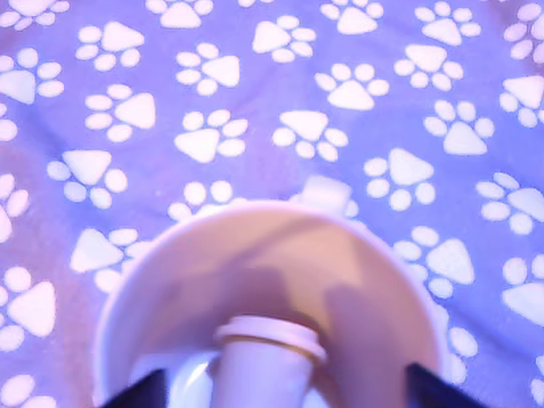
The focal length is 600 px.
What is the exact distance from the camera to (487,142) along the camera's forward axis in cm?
28.2

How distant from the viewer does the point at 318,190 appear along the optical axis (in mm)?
257

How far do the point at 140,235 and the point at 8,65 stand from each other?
0.369 ft

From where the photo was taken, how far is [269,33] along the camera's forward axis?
0.311 meters

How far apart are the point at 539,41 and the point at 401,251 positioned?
146 mm

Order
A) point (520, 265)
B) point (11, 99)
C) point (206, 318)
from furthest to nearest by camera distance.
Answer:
point (11, 99), point (520, 265), point (206, 318)

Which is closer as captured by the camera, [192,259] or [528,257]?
[192,259]

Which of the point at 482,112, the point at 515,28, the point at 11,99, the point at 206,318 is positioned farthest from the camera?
the point at 515,28

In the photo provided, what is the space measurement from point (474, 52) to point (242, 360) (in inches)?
8.43

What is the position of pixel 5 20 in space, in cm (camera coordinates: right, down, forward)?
(-13.0, -8.9, 30.0)

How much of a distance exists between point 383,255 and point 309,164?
117mm

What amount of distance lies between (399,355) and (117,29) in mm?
222

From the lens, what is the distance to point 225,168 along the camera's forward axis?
262 mm

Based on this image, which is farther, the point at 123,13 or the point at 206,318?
the point at 123,13

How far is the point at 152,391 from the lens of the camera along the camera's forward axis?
11.4cm

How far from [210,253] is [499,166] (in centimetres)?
16.5

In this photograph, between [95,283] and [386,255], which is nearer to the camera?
[386,255]

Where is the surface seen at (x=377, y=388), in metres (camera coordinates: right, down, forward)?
(0.031, 0.055, 0.176)

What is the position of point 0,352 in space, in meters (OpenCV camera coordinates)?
(-0.096, 0.053, 0.208)

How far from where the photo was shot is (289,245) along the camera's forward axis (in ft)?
0.550

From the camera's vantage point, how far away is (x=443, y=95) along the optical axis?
29.7cm

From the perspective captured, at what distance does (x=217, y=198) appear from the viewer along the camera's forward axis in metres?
0.253

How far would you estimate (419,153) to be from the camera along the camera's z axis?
27.6 cm
